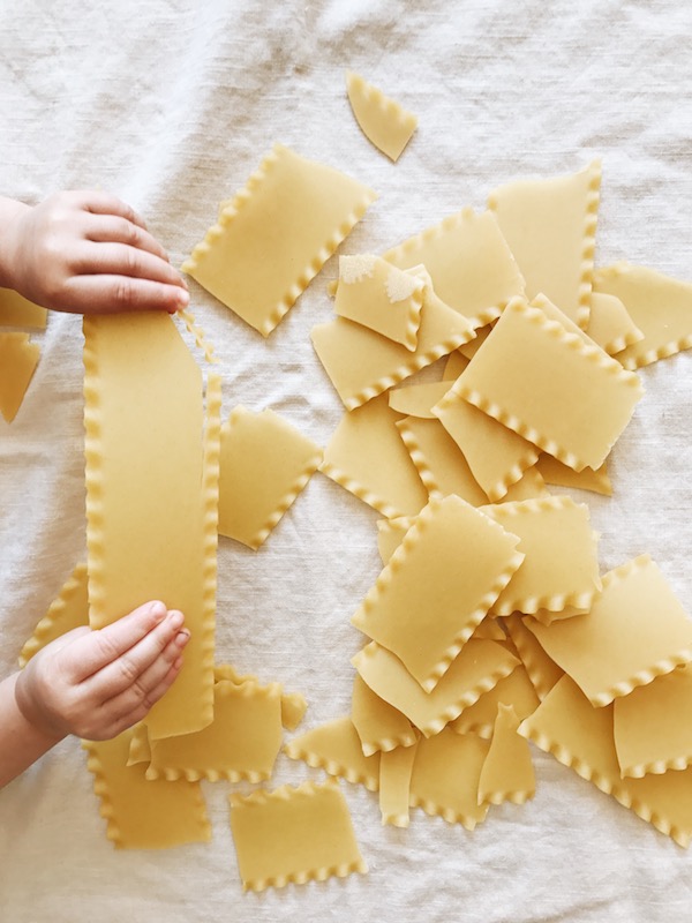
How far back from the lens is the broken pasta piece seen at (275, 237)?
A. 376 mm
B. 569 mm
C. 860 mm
B
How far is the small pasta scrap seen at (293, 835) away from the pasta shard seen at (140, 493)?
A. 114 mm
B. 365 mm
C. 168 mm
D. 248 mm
C
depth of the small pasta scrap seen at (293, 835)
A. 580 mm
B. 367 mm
A
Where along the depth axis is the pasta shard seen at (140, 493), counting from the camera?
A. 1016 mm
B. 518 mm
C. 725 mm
B
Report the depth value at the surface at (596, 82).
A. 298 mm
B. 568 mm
B
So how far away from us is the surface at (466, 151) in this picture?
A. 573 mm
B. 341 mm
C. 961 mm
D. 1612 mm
A
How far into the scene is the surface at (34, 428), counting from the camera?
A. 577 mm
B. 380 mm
A
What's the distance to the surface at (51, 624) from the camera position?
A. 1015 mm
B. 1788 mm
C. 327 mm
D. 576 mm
D
